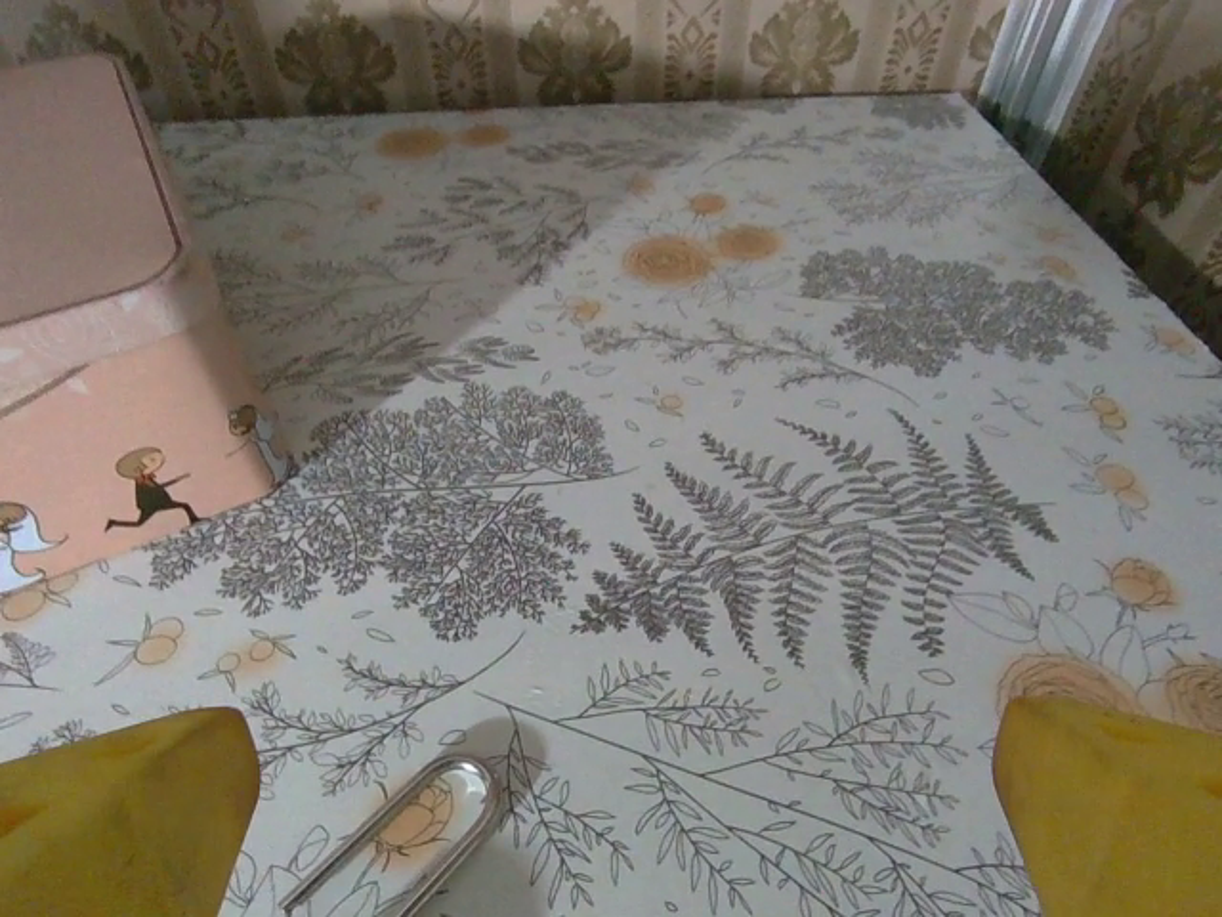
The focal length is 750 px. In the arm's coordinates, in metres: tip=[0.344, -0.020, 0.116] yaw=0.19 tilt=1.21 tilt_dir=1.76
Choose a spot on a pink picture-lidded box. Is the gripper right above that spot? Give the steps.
Pink picture-lidded box: pixel (138, 434)
Spot straight below the gripper: below the image
Error right in the image ≈ -0.135 m
Error up in the image ≈ 0.113 m
Image right, in the arm's axes = (cos(yaw), sin(yaw)) = (cos(0.19), sin(0.19)) = (0.982, 0.189)
Image up, in the arm's axes = (-sin(yaw), cos(yaw)) = (-0.189, 0.982)
Move = error right * image right + error up * image up = -0.135 * (0.982, 0.189) + 0.113 * (-0.189, 0.982) = (-0.154, 0.085) m
Target = tip + move = (0.344, -0.020) + (-0.154, 0.085) = (0.190, 0.065) m
Length of the move = sqrt((-0.154)^2 + 0.085^2) = 0.176 m
Lined up (within 0.02 m)? 0.176 >= 0.02, so no
